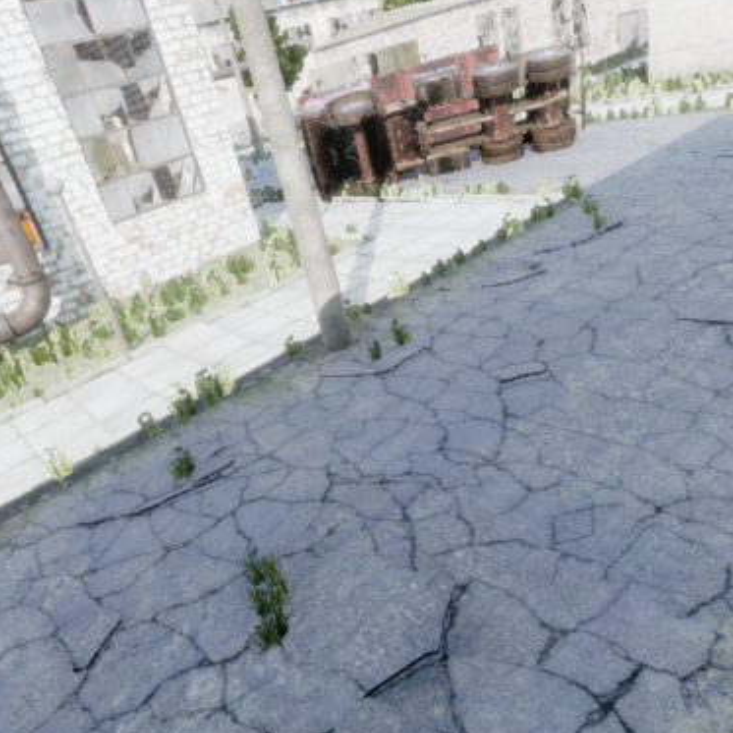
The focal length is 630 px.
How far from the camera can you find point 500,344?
8.97 meters

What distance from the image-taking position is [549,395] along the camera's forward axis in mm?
7502

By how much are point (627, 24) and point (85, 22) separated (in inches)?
1295

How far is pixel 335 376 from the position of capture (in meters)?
9.10

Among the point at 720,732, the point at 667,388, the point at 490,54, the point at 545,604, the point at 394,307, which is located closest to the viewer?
the point at 720,732

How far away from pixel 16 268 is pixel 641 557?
13.5 meters

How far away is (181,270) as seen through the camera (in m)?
17.2

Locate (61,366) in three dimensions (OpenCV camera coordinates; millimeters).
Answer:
(-5912, 3, 11918)

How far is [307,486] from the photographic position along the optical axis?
6.95 metres

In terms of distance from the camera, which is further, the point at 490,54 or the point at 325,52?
the point at 325,52

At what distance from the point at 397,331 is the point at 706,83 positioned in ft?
64.1

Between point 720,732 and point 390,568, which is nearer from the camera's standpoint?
point 720,732

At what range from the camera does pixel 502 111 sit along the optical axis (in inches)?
770

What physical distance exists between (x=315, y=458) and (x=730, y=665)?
4495 mm

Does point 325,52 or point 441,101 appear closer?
point 441,101

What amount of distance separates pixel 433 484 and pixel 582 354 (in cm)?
301

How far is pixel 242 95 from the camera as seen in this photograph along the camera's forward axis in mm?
36695

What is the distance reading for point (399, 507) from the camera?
20.6ft

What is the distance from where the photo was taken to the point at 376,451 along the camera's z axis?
286 inches

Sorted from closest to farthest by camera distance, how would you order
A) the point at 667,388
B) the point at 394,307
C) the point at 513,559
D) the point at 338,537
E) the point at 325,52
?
the point at 513,559
the point at 338,537
the point at 667,388
the point at 394,307
the point at 325,52

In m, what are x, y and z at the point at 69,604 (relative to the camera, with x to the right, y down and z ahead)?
(-2.95, 2.36, 6.06)

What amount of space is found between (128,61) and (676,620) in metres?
20.7

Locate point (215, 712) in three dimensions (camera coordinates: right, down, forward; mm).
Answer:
(-1146, 2603, 4623)
